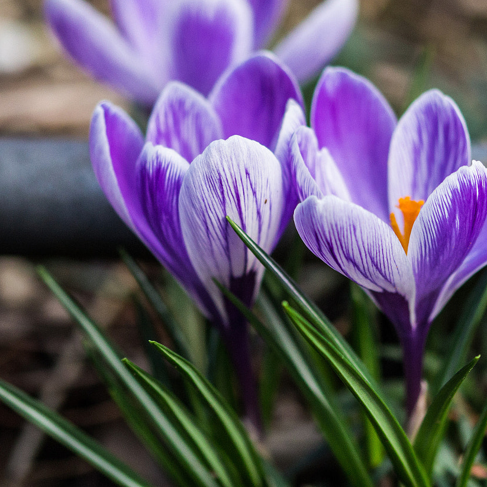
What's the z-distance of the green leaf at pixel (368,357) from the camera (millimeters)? 243 millimeters
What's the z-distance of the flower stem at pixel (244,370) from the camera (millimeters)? 231 millimeters
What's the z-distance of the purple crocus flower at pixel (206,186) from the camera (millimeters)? 199 millimeters
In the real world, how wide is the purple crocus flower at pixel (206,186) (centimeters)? 3.7 centimeters
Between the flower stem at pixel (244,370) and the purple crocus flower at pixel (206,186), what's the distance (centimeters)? 5.2 centimeters
